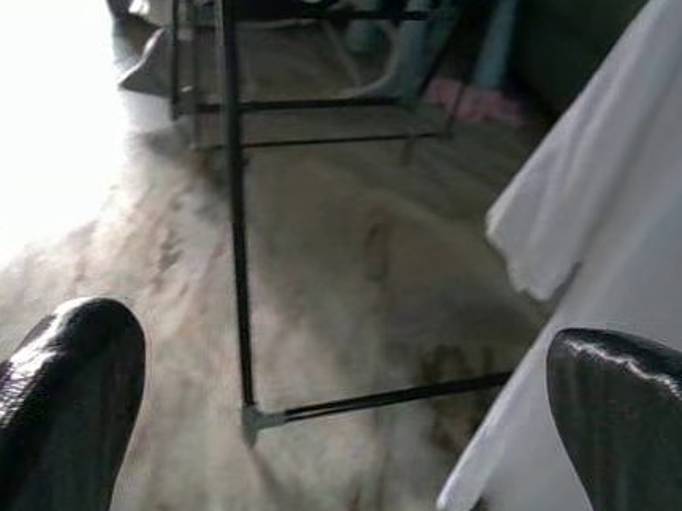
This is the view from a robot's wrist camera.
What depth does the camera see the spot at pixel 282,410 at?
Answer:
Looking through the camera, the spot at pixel 282,410 is about 933 mm away.
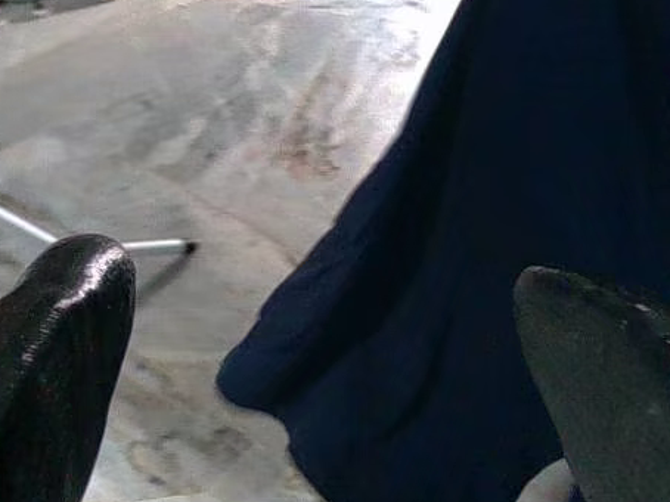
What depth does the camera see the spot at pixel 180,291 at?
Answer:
Looking through the camera, the spot at pixel 180,291 is about 1016 mm away.
